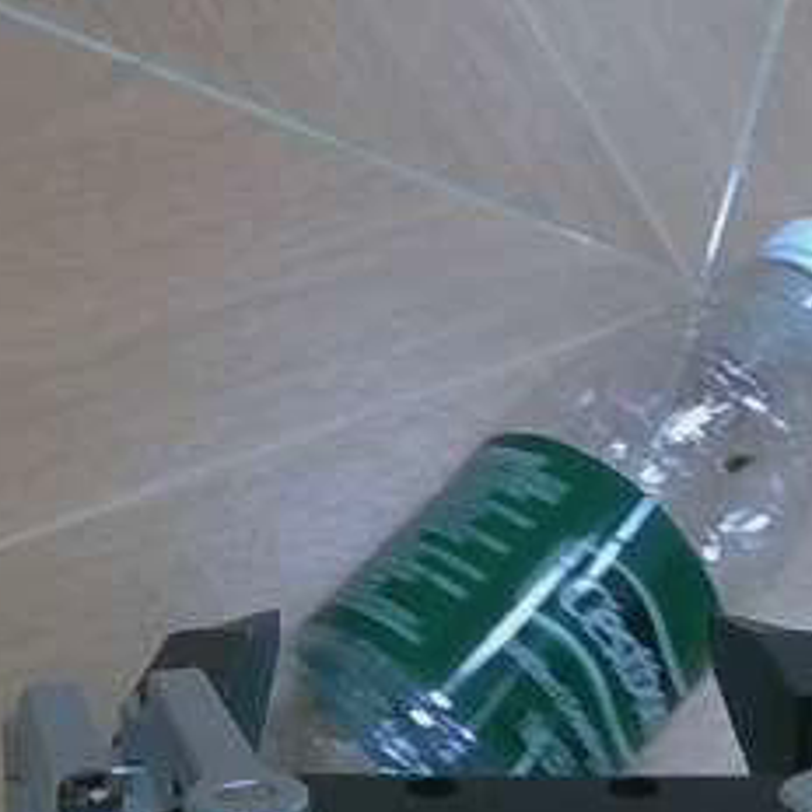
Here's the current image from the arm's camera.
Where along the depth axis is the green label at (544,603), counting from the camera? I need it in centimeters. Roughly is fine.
That's 23 centimeters.
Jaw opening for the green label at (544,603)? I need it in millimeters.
My estimate is 55 millimeters.
